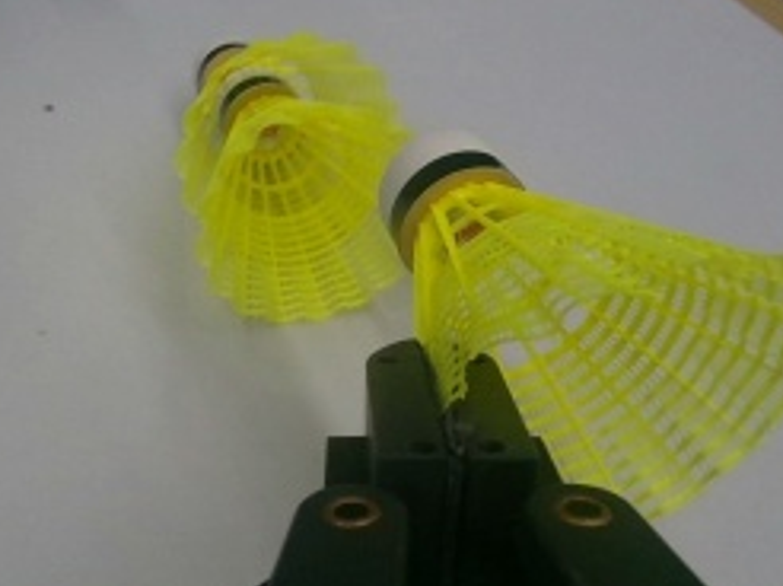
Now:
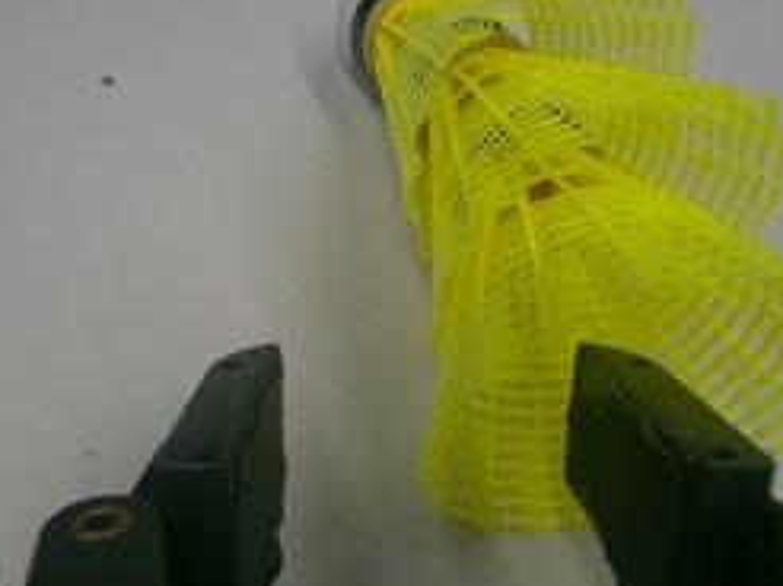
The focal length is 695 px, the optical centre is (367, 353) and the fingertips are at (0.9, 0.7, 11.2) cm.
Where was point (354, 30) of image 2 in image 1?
[198, 80]
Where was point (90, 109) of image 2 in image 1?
[35, 130]
